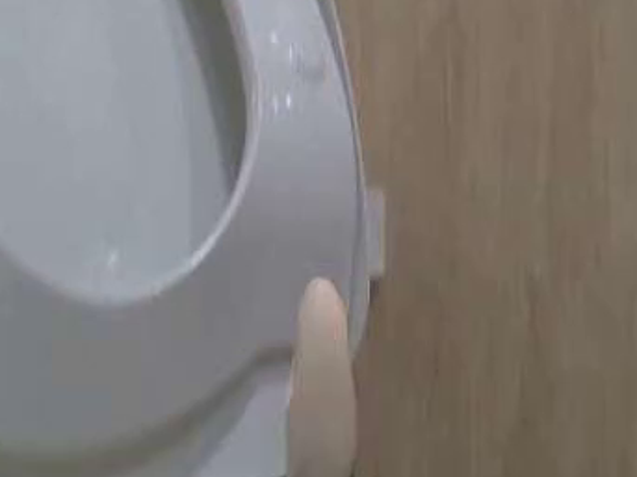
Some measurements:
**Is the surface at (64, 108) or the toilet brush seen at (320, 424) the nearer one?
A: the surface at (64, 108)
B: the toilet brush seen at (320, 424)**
B: the toilet brush seen at (320, 424)

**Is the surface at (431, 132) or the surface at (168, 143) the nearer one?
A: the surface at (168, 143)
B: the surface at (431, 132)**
A: the surface at (168, 143)

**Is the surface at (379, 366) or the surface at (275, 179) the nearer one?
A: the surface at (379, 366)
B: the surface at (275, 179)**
B: the surface at (275, 179)

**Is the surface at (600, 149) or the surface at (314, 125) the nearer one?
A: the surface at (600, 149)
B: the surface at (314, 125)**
B: the surface at (314, 125)

